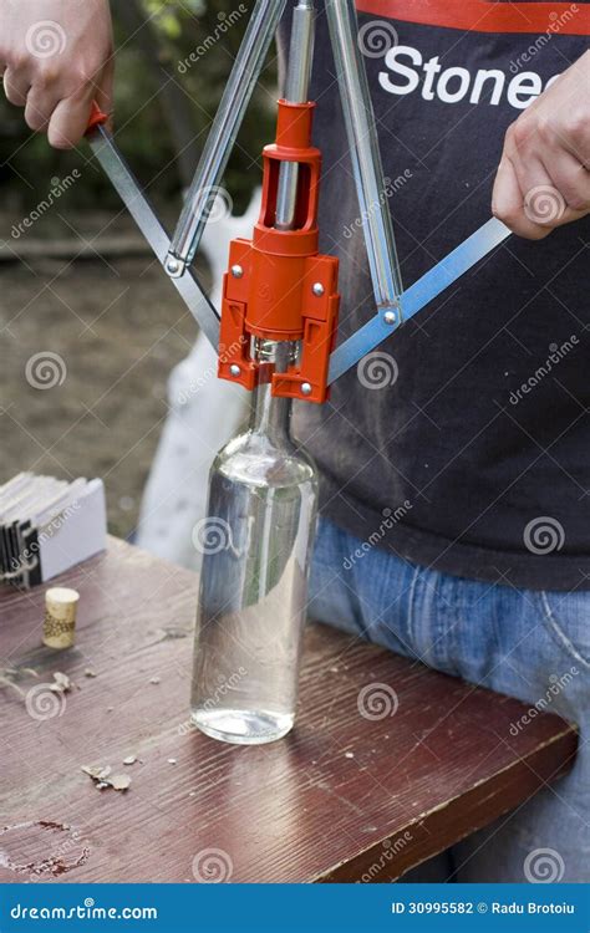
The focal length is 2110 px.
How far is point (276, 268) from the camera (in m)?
1.377
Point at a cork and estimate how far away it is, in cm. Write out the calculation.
Pixel: (60, 617)
Edges: (57, 647), (62, 586)
Span in the image = sqrt((62 - 57)^2 + (647 - 586)^2) = 61 px
True span ≈ 4.6 cm
Depth = focal length * true span / span in the image = 2110 * 4.6 / 61 = 159.1 cm
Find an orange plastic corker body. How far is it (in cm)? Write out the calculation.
Pixel: (283, 275)
Edges: (275, 392), (295, 103)
Span in the image = sqrt((295 - 275)^2 + (392 - 103)^2) = 290 px
True span ≈ 19.0 cm
Depth = focal length * true span / span in the image = 2110 * 19.0 / 290 = 138.2 cm
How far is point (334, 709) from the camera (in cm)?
153.9
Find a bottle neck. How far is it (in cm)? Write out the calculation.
Pixel: (269, 404)
Edges: (270, 439), (275, 342)
Span in the image = sqrt((275 - 270)^2 + (439 - 342)^2) = 97 px
True span ≈ 6.6 cm
Depth = focal length * true span / span in the image = 2110 * 6.6 / 97 = 143.6 cm
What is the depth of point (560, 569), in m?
1.499
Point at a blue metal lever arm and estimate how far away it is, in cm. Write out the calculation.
Pixel: (420, 295)
Edges: (327, 378), (504, 224)
Span in the image = sqrt((504 - 327)^2 + (378 - 224)^2) = 235 px
True span ≈ 15.4 cm
Depth = focal length * true span / span in the image = 2110 * 15.4 / 235 = 138.3 cm
